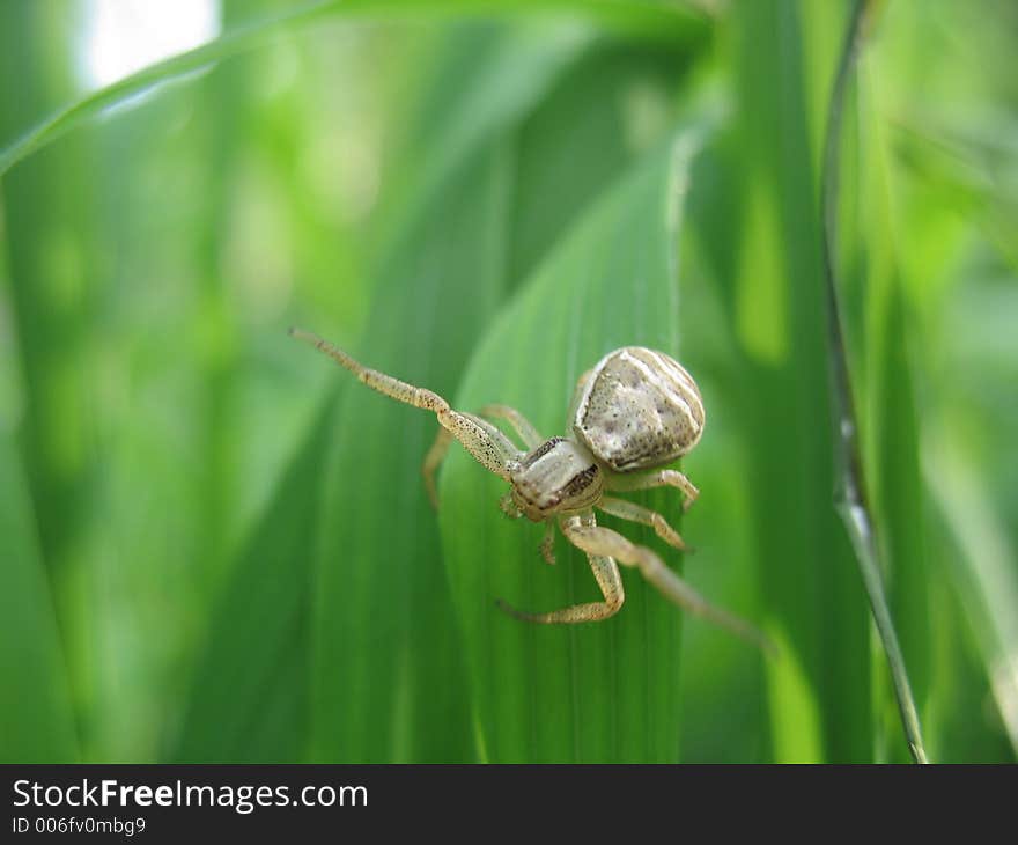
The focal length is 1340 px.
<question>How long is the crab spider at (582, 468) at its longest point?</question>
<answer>0.019 m or so.</answer>
